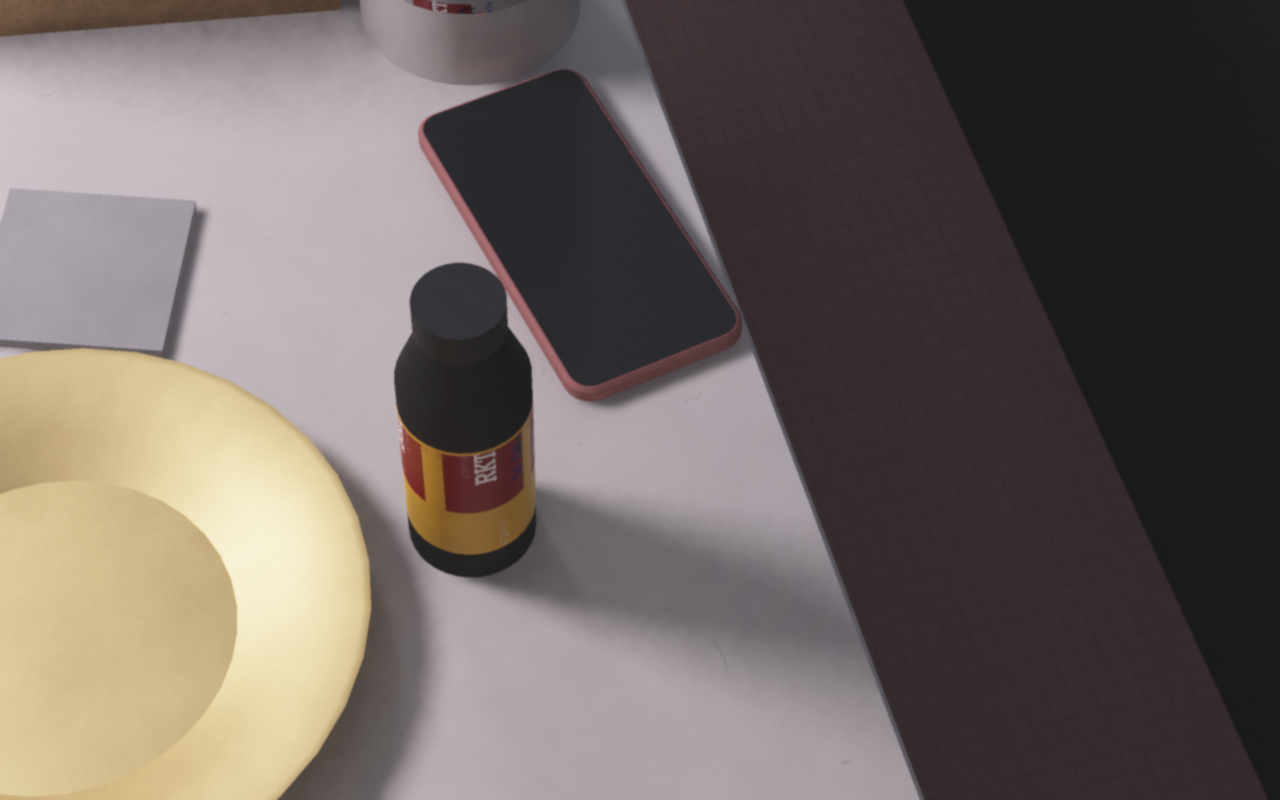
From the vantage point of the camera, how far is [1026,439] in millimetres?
1692

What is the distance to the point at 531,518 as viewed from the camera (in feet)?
2.973

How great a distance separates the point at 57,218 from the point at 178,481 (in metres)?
0.132

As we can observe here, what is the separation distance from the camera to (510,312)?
976 millimetres

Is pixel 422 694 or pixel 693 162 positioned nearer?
pixel 422 694

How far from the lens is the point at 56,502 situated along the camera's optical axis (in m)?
0.920

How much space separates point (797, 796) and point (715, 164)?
99.9 cm

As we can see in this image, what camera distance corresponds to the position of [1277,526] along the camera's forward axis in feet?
4.751

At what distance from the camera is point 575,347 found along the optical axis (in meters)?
0.957

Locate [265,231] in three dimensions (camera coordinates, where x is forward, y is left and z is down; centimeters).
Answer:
(99.7, 14.0, -6.3)

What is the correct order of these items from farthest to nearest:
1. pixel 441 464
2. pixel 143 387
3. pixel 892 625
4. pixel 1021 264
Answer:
pixel 1021 264 → pixel 892 625 → pixel 143 387 → pixel 441 464

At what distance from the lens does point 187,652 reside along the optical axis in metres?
0.887

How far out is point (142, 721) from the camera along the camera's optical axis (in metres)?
0.871

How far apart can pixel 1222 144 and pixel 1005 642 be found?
0.353 metres

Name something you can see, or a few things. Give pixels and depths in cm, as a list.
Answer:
- phone [579,234]: 98.8 cm

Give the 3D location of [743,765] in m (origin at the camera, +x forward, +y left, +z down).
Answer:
(0.870, -0.034, 0.119)

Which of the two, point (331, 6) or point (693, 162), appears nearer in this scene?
point (331, 6)

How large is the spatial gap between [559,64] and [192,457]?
23.2 cm
